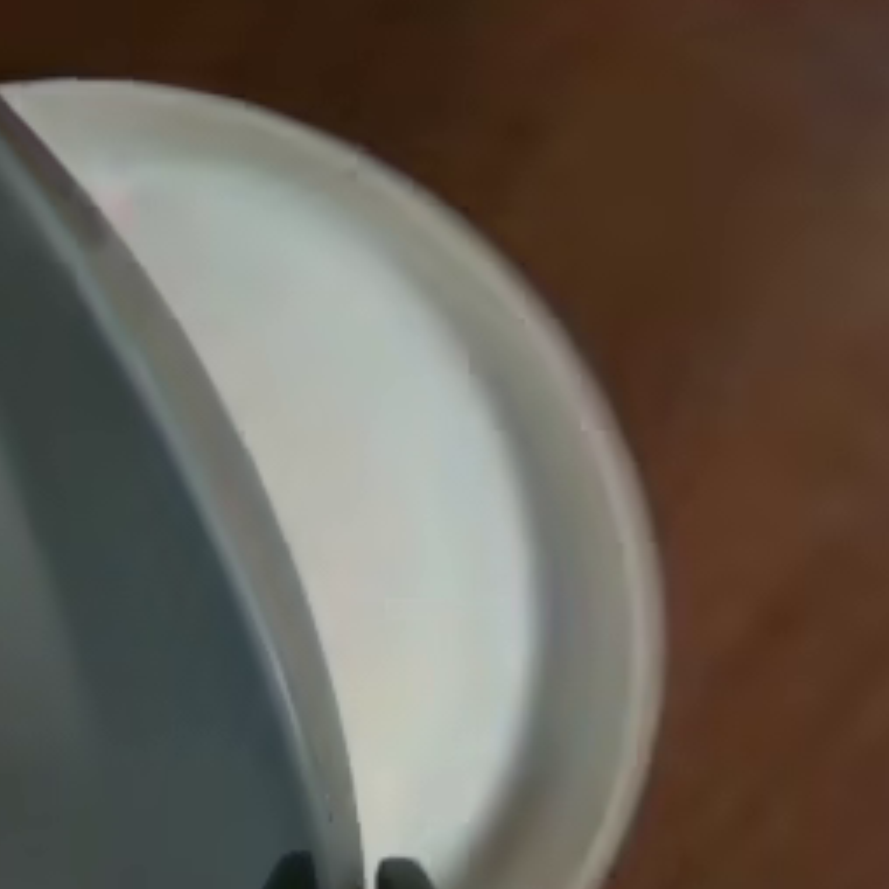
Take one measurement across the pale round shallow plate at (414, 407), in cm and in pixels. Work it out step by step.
Real size ≈ 15.3 cm
Edge pixels: (230, 102), (604, 874)
Size in pixels = sqrt((604 - 230)^2 + (874 - 102)^2) = 858 px
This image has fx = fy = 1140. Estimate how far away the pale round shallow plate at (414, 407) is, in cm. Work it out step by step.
Depth = focal length * real size / size in pixels = 1140 * 15.3 / 858 = 20.3 cm
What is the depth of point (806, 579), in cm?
20.2
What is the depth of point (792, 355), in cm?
19.5
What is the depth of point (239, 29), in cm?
19.3
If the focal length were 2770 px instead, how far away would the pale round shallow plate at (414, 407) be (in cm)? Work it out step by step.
Depth = focal length * real size / size in pixels = 2770 * 15.3 / 858 = 49.4 cm
